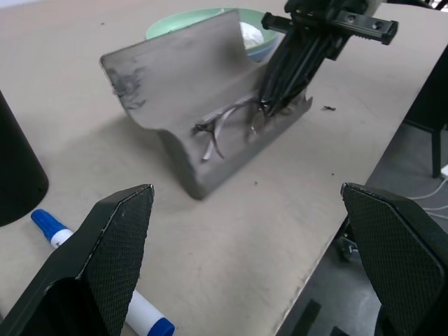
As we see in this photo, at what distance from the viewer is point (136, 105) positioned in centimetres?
19.6

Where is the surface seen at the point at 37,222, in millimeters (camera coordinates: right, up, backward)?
(-126, -37, -185)

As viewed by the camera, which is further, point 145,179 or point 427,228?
point 145,179

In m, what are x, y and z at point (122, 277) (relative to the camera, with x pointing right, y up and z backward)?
(-0.027, -0.029, -0.074)

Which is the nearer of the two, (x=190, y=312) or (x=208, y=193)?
(x=190, y=312)

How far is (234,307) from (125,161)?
0.144 meters

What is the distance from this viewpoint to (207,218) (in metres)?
0.193

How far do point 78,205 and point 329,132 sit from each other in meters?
0.224

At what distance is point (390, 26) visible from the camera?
7.39 inches

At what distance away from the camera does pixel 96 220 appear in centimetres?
6.9

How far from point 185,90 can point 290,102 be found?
88mm

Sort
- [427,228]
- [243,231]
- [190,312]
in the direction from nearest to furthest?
[427,228] → [190,312] → [243,231]

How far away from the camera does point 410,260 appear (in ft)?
0.214

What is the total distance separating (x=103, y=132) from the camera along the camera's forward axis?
0.254m

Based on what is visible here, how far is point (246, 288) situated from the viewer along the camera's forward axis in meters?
0.160

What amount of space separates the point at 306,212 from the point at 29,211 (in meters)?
0.201

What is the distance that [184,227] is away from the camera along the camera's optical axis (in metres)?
0.188

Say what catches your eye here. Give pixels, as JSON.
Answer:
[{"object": "pale-framed glasses", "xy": [230, 128]}]
